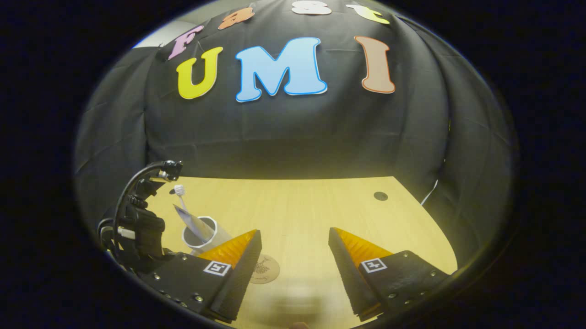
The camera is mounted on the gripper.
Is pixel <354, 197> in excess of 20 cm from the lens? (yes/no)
Yes.
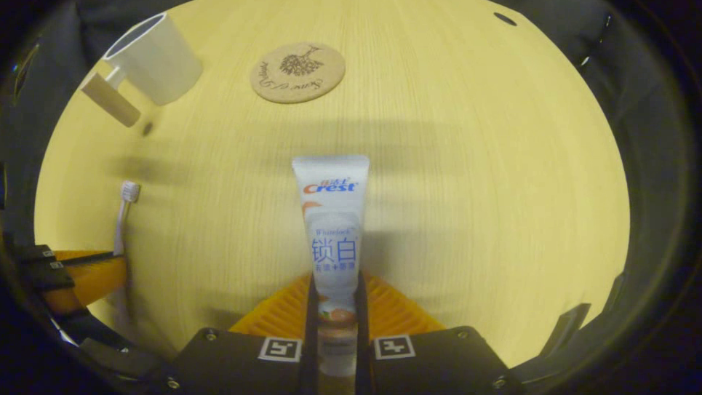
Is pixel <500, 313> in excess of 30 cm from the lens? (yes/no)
No.
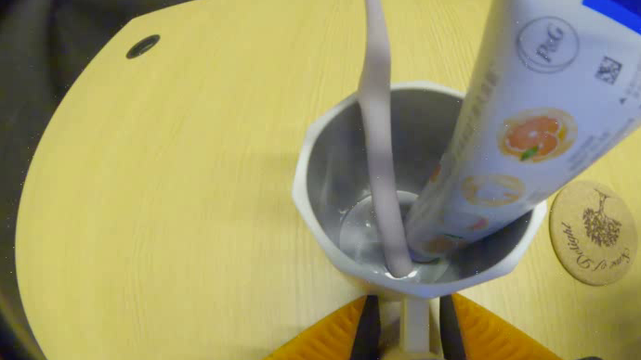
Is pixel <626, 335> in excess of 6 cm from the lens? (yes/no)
Yes.
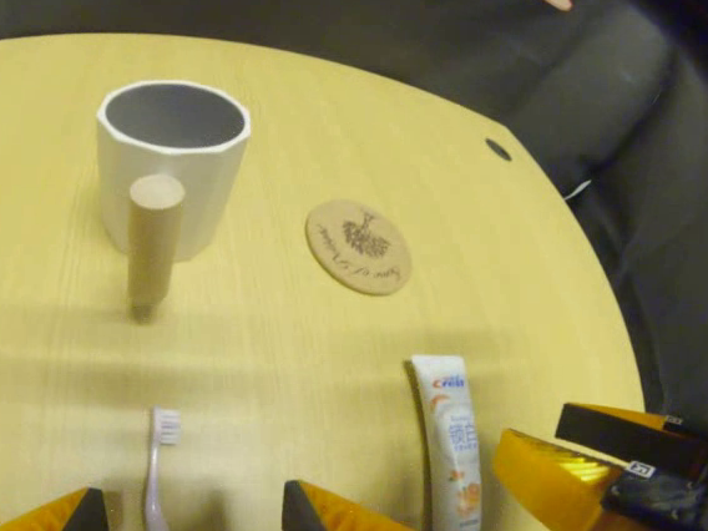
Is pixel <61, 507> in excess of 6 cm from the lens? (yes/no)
Yes.
